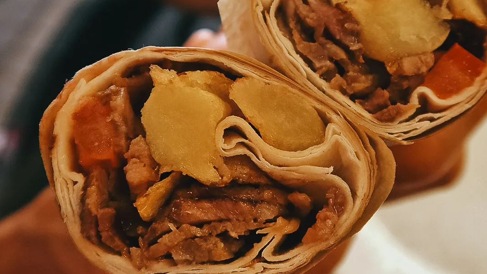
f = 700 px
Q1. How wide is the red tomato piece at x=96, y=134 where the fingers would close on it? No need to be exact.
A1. About 1 centimeter.

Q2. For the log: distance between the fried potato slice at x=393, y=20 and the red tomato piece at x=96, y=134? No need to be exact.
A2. About 7 centimeters.

